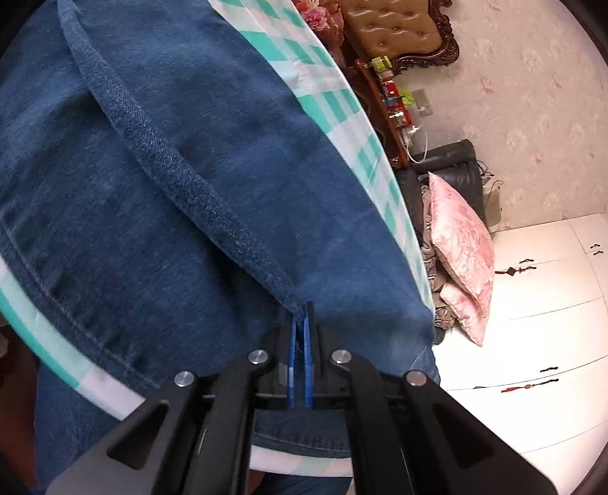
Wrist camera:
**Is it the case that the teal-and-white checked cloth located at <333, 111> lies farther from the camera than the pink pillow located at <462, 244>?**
nope

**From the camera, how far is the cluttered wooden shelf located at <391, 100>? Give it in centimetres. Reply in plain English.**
The cluttered wooden shelf located at <391, 100> appears at a camera distance of 101.5 cm.

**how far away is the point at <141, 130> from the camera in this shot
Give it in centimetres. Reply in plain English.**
The point at <141, 130> appears at a camera distance of 8.2 cm.

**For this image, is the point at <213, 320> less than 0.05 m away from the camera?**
nope

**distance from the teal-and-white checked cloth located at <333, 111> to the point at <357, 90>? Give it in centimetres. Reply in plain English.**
In the real scene, the teal-and-white checked cloth located at <333, 111> and the point at <357, 90> are separated by 78.2 cm, point to point.

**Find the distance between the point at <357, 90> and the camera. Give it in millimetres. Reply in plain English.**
The distance from the camera to the point at <357, 90> is 882 mm.

